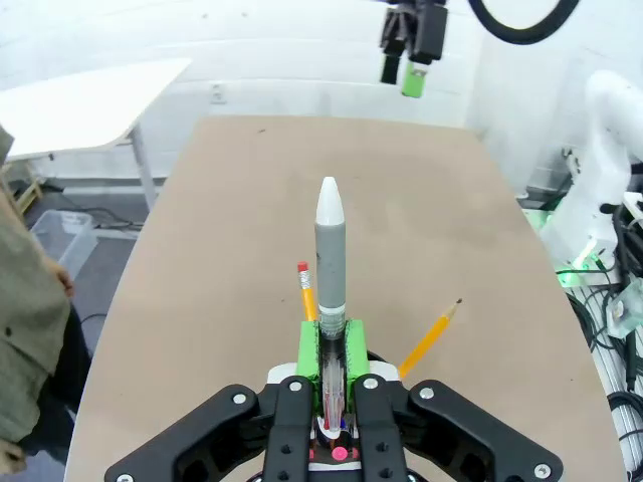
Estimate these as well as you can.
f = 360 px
**Question:** depth of the spot at pixel 314,52
[m] Round it.
**Answer:** 1.5

**Question:** Compute the depth of the spot at pixel 245,333 in camera coordinates. [m] Round it.
**Answer:** 0.4

**Question:** What's the distance from my viewpoint to the spot at pixel 481,211? [m] Round it.
**Answer:** 0.5

**Question:** If you measured from the camera, would the spot at pixel 349,47 or the spot at pixel 301,143 be closer?
**Answer:** spot at pixel 301,143

**Question:** What's the depth to the spot at pixel 480,61? [m] Round it.
**Answer:** 1.4

